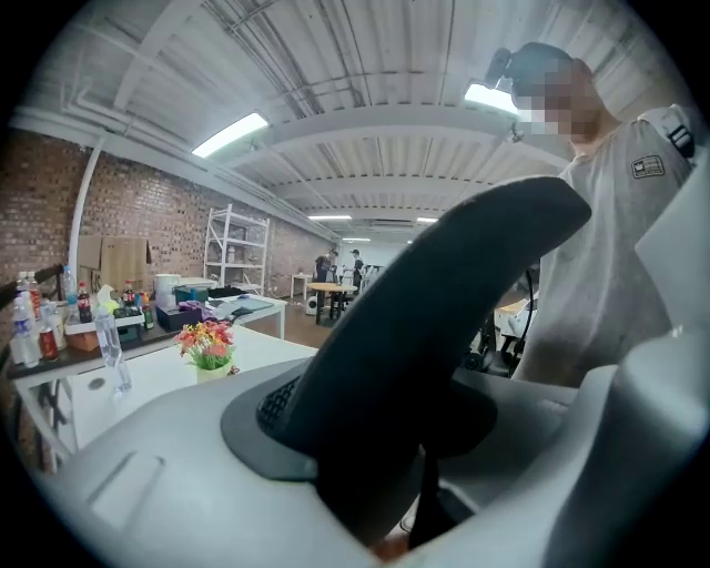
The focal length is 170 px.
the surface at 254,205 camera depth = 3.276 m.
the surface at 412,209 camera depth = 4.374 m.
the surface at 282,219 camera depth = 4.186 m.
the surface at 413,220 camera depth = 4.381 m.
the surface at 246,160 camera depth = 1.952 m.
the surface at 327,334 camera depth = 2.658 m.
